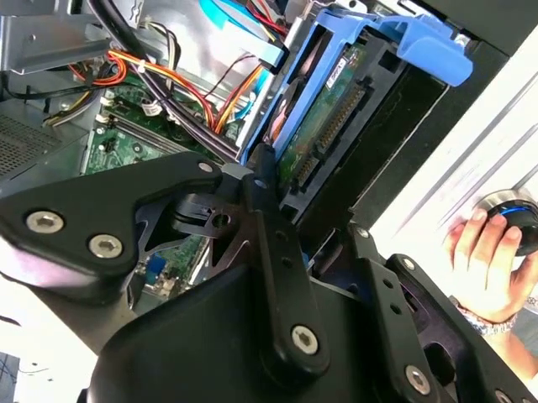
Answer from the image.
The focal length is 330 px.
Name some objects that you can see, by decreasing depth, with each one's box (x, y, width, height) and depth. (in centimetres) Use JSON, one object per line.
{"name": "green motherboard", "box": [81, 76, 159, 209], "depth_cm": 36.1}
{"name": "black cable", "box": [0, 72, 146, 29], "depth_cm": 33.3}
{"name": "orange wire bundle", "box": [68, 55, 60, 31], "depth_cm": 30.9}
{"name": "orange wire bundle", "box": [213, 65, 50, 68], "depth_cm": 28.8}
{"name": "blue flat cable", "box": [234, 70, 35, 50], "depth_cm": 27.6}
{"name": "orange wire bundle", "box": [108, 50, 106, 77], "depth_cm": 25.4}
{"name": "black cable", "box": [88, 0, 149, 161], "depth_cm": 22.2}
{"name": "green motherboard", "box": [278, 44, 88, 146], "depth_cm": 11.2}
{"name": "blue flat cable", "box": [240, 10, 232, 155], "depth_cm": 8.8}

